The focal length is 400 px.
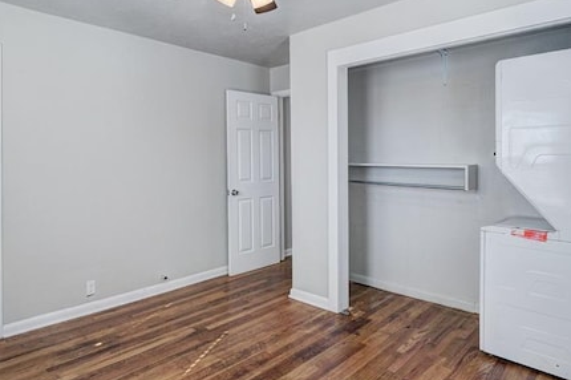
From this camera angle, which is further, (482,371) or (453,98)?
(453,98)

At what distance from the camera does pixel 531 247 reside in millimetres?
2519

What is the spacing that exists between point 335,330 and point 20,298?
2475mm

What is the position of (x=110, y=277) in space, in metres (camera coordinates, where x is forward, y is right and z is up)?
(3.61, -1.60, -0.79)

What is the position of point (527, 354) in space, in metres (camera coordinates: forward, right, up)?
(2.59, 1.51, -1.02)

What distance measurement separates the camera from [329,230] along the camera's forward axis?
11.6ft

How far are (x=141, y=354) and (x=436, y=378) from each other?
6.39 feet

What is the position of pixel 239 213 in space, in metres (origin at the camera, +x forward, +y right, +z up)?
(4.66, -0.54, -0.26)

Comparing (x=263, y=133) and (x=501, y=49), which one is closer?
(x=501, y=49)

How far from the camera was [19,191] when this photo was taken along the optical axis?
3014 millimetres

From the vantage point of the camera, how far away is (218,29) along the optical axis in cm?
350

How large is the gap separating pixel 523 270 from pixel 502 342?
0.52 meters

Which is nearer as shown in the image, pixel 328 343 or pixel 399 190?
pixel 328 343

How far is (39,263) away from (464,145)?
12.1 feet

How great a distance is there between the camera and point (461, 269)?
3.59 meters

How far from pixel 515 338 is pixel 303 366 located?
137 cm

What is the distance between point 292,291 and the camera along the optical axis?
3893 millimetres

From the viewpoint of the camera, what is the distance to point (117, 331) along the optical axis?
315cm

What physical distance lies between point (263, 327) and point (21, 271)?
1.95 m

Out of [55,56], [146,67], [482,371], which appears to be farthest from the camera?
[146,67]

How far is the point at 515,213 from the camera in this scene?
3.26 m

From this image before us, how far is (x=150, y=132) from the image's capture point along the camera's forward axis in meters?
3.85

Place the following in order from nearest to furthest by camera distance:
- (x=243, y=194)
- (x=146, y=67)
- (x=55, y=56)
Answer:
(x=55, y=56), (x=146, y=67), (x=243, y=194)
